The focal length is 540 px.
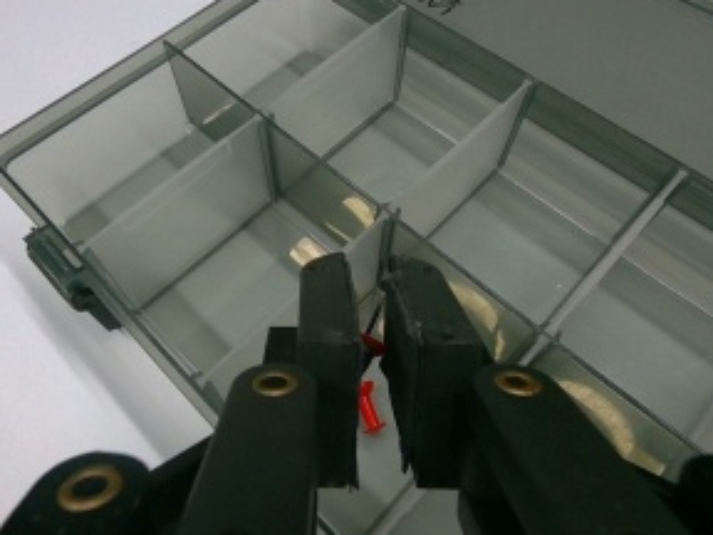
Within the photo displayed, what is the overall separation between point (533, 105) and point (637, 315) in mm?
71

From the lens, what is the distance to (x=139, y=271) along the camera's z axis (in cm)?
15.2

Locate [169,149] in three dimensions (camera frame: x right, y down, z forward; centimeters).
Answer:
(-7.0, -4.4, 19.6)

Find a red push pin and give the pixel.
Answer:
[372, 343]

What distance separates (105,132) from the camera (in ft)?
0.557

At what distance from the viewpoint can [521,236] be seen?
0.597ft

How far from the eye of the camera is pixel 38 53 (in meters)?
0.221

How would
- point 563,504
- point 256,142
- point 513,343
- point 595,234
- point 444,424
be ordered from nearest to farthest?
point 563,504 < point 444,424 < point 513,343 < point 256,142 < point 595,234

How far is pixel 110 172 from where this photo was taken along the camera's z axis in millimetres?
181

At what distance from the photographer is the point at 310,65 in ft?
0.717

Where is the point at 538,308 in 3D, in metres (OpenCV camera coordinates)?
(0.056, 0.013, 0.170)

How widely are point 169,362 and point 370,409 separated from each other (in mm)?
60

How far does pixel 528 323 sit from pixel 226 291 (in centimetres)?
9.3

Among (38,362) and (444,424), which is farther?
(38,362)

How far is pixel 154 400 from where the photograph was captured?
0.154m

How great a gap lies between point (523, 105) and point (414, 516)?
4.76 inches

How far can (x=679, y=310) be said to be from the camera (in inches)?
6.69

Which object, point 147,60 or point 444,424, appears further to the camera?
point 147,60
